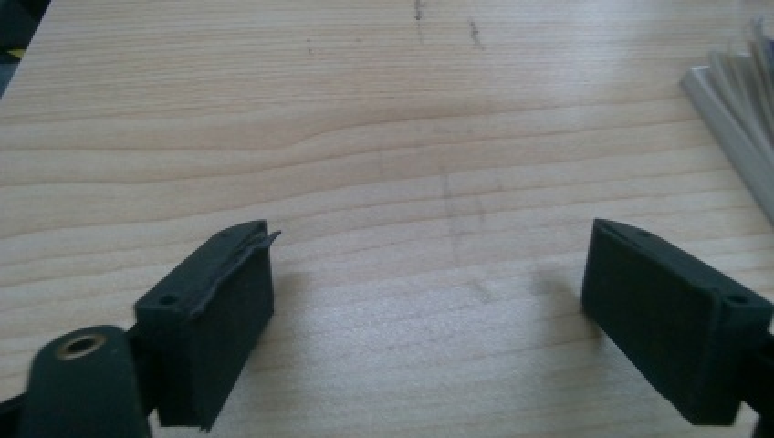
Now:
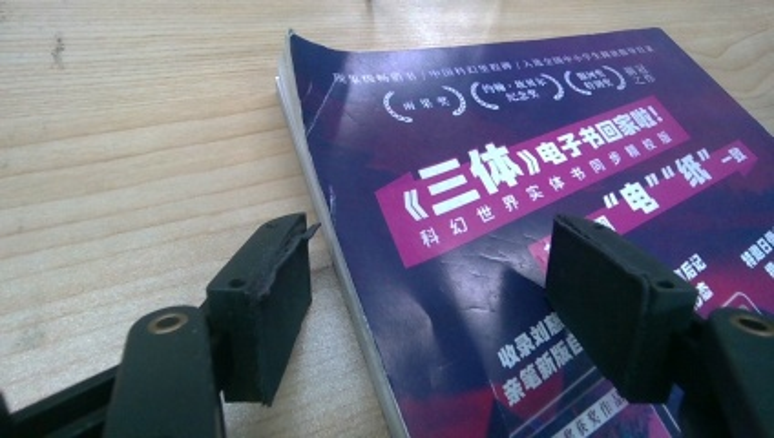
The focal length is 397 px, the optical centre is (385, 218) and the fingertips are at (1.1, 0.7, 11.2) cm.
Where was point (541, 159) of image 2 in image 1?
out of view
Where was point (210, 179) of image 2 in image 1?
[644, 162]
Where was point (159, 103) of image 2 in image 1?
[575, 85]
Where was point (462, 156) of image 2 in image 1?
out of view
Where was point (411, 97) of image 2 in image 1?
out of view
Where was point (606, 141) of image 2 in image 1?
out of view
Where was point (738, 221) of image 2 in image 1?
out of view
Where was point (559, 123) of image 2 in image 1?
out of view
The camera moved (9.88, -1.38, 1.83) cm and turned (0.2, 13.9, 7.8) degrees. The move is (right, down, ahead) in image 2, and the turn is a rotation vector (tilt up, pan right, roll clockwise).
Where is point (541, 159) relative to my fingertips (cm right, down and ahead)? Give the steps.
Match in image 1: out of view, so can't triangulate
Depth by eye ~ 12.6 cm
Right of the camera = (x - centre x) * depth / focal length = (541 - 385) * 12.6 / 397 = 5.0 cm
Down from the camera = (y - centre y) * depth / focal length = (159 - 218) * 12.6 / 397 = -1.9 cm
From the fingertips = (right, down, depth) - fingertips = (5.0, -1.9, 12.6) - (1.1, 0.7, 11.2) = (3.9, -2.6, 1.4) cm
Between the fingers? no
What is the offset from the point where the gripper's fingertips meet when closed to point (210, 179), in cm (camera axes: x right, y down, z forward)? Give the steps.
Match in image 1: (644, 162)
Lens distortion: small
With the camera's turn undone = (644, 162) rotated by (-0.2, -13.9, -7.8) degrees = (515, 145)
Shift in x = 515 - 210 = 305 px
Pixels from centre = 515 - 385 = 130 px
Depth = (focal length * move right - pixels from centre * move ahead) / shift = (397 * 9.88 - 130 * 1.83) / 305 = (3922.36 - 237.9) / 305 = 3684.46 / 305 = 12.1 cm
Right of the camera = (x - centre x) * depth / focal length = (210 - 385) * 12.1 / 397 = -5.3 cm
Down from the camera = (y - centre y) * depth / focal length = (179 - 218) * 12.1 / 397 = -1.2 cm
From the fingertips = (right, down, depth) - fingertips = (-5.3, -1.2, 12.1) - (1.1, 0.7, 11.2) = (-6.4, -1.9, 0.9) cm
Between the fingers? no
